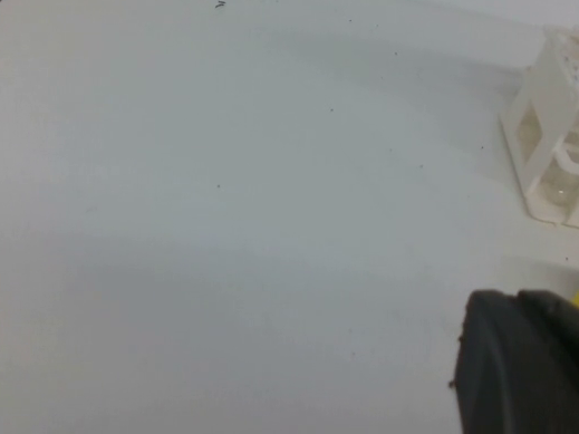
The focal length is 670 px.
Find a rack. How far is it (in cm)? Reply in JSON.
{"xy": [568, 154], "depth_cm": 39.7}
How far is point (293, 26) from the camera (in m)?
0.559
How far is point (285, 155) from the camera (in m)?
0.415
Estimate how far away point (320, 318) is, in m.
0.318
